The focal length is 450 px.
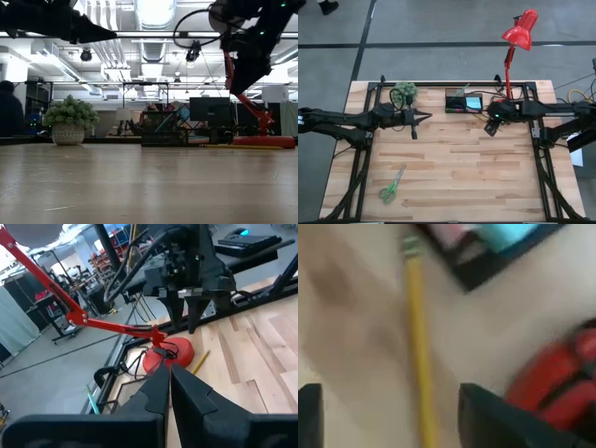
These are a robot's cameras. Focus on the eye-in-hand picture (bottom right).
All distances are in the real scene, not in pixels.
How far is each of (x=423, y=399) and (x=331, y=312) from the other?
6.6 cm

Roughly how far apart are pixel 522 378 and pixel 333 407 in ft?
0.318

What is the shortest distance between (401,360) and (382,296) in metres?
0.036

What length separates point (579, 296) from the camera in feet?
0.882

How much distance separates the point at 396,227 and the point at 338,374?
88mm

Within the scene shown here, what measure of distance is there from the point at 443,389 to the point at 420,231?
8.8cm

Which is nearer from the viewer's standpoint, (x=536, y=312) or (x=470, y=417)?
(x=470, y=417)

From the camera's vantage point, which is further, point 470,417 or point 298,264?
point 298,264

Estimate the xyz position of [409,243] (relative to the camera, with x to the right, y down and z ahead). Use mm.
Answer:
(-21, -51, 249)

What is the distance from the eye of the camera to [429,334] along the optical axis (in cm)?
24.3

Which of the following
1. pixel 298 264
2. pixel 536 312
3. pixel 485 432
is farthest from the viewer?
pixel 536 312

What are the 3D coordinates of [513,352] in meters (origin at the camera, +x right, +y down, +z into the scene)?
(0.034, 0.009, 0.254)

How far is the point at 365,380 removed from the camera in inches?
9.10

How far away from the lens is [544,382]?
22.7 centimetres

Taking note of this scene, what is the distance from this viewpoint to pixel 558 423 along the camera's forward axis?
0.695ft

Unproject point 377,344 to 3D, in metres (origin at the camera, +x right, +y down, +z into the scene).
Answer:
(-0.038, 0.004, 0.236)

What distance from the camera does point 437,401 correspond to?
0.239m

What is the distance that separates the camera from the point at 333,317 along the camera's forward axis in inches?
9.13

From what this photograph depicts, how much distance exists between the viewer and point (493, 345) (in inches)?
9.90

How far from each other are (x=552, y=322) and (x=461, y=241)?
2.73 inches

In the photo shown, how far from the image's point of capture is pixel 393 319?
240 millimetres

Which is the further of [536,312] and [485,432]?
[536,312]

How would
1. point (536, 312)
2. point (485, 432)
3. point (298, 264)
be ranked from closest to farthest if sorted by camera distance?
point (485, 432)
point (298, 264)
point (536, 312)
